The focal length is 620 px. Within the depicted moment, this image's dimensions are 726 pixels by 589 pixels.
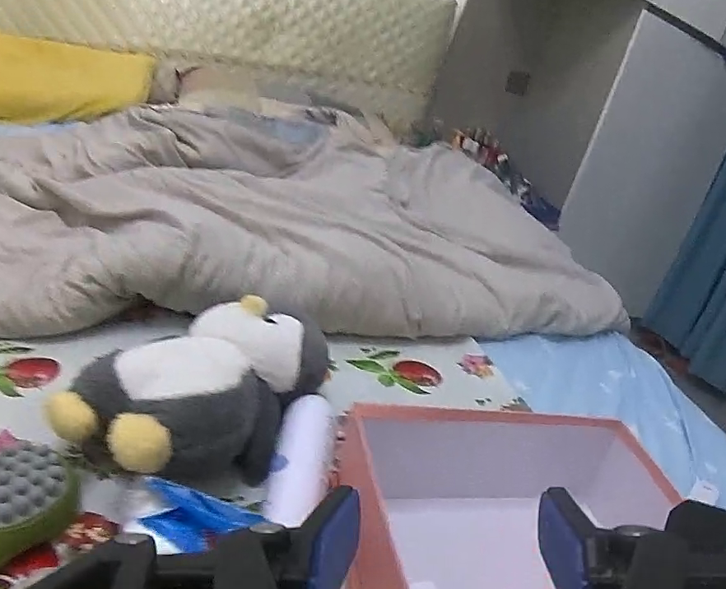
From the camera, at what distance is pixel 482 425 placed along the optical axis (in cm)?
59.3

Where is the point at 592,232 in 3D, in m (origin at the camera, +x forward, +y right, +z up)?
(2.203, 0.854, 0.247)

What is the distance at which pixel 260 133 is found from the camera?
117.6 cm

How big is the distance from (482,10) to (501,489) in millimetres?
1940

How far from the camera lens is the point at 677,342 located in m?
2.46

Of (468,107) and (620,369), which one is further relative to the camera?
(468,107)

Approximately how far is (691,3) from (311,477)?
2065 mm

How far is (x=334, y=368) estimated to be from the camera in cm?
80.3

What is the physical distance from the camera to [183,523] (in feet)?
1.47

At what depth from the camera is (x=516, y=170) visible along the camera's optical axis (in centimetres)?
223.1

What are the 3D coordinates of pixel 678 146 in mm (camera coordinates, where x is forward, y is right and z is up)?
(2111, 1192, 604)

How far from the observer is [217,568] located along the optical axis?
8.7 cm

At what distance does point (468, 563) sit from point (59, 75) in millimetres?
1679

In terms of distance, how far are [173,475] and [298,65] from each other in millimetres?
1716

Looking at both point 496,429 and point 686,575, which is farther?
point 496,429

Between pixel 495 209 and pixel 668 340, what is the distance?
163.1 cm

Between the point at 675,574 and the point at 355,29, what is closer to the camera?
the point at 675,574

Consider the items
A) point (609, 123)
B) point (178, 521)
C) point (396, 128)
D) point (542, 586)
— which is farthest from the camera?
point (396, 128)

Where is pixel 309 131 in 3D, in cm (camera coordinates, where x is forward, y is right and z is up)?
(128.5, -12.0, 34.9)

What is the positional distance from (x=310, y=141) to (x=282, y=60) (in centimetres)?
81.7

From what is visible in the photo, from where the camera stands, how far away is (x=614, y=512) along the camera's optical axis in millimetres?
611

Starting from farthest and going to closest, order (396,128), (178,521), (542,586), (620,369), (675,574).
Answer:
(396,128), (620,369), (542,586), (178,521), (675,574)

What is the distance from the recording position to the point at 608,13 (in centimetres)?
188.9
